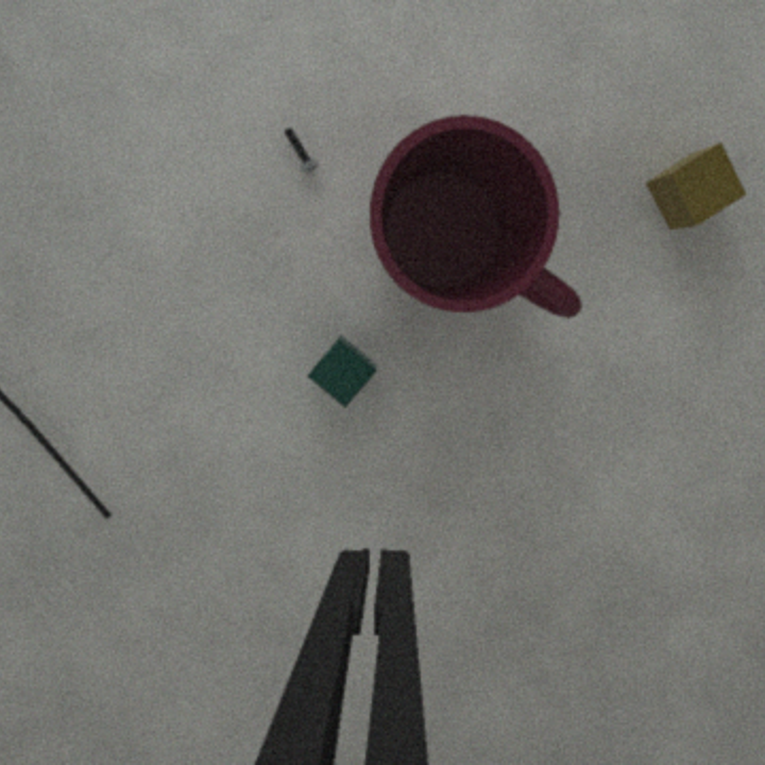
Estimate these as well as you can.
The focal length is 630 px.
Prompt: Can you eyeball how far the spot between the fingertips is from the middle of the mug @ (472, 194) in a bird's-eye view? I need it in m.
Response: 0.09 m

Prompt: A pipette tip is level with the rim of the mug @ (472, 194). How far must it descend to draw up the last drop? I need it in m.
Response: 0.08 m

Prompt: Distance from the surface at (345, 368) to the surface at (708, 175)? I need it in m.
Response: 0.20 m

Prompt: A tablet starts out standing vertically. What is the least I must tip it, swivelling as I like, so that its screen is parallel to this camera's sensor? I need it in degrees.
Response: 80°

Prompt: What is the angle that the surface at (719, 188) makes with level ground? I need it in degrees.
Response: 0°

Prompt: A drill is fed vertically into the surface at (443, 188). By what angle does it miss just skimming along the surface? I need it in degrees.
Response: 90°

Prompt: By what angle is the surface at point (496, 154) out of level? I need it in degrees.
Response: 88°

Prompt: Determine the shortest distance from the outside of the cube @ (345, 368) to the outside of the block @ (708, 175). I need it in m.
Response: 0.17 m

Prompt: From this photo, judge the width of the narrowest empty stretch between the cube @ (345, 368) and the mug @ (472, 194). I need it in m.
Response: 0.04 m

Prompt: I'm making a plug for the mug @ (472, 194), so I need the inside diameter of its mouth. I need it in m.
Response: 0.07 m

